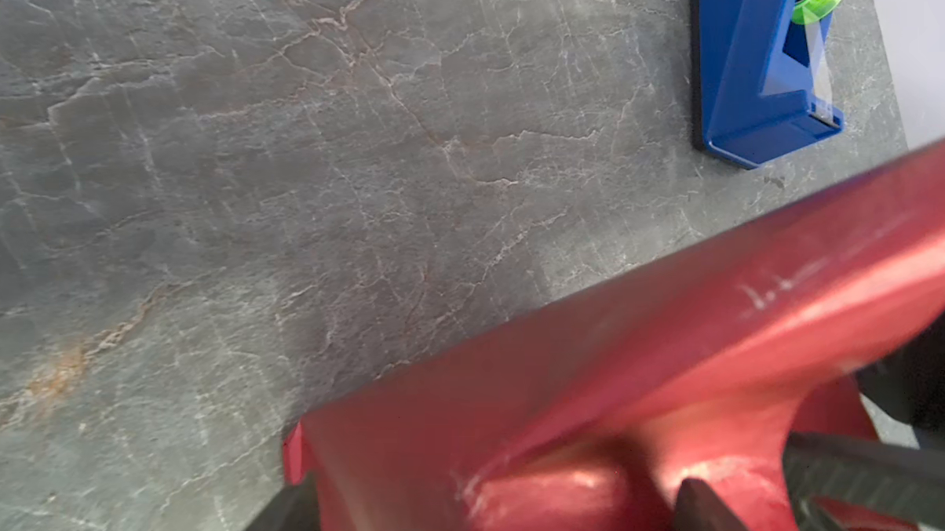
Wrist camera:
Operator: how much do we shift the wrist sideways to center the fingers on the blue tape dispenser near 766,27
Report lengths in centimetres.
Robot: Right 17.1 cm
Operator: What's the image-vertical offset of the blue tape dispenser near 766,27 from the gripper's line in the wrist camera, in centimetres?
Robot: Up 3.9 cm
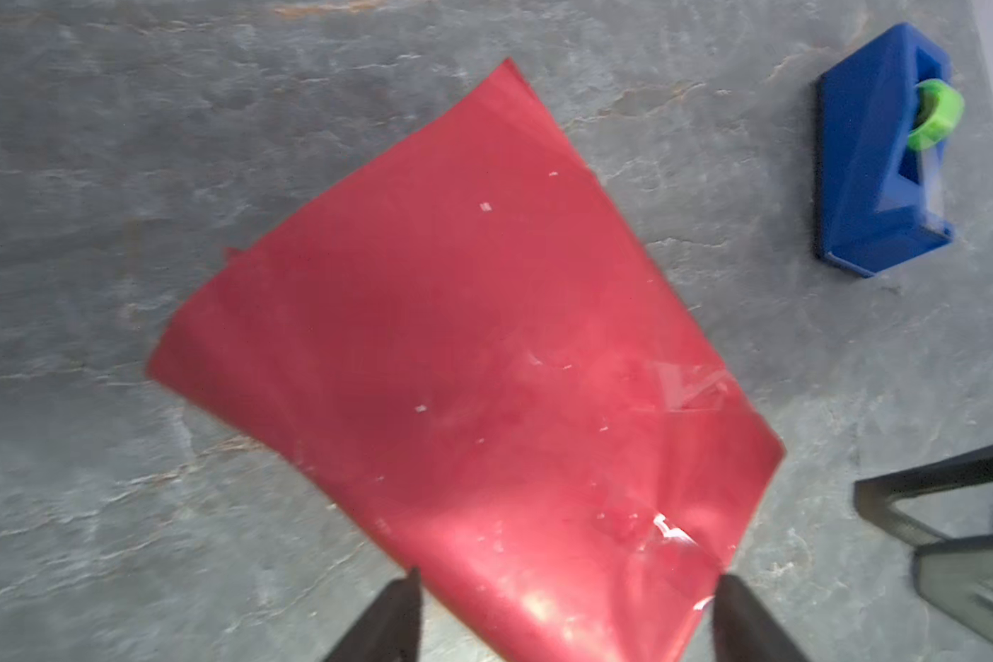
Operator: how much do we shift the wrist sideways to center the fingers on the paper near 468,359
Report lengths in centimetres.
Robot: Left 2.7 cm
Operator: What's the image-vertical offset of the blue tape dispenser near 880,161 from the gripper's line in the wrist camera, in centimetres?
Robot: Up 4.0 cm
